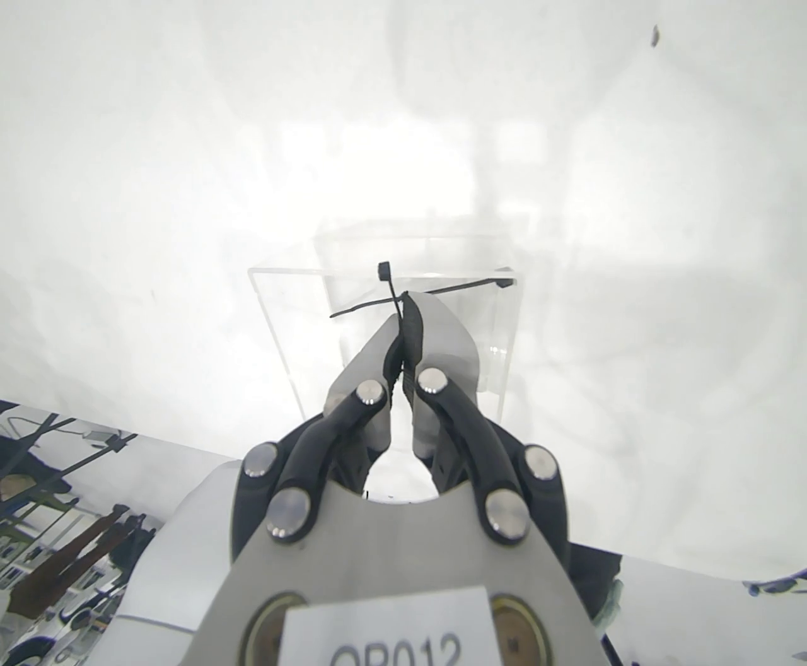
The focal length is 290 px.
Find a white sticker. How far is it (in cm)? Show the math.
Pixel: (446, 627)
Endpoints: (284, 626), (493, 626)
Size in pixels = 493 - 284 = 209 px
Physical size ≈ 3.2 cm
Depth = focal length * physical size / size in pixels = 290 * 3.2 / 209 = 4.4 cm
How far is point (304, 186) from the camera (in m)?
0.122
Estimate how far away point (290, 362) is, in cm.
18.2
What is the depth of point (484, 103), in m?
0.095
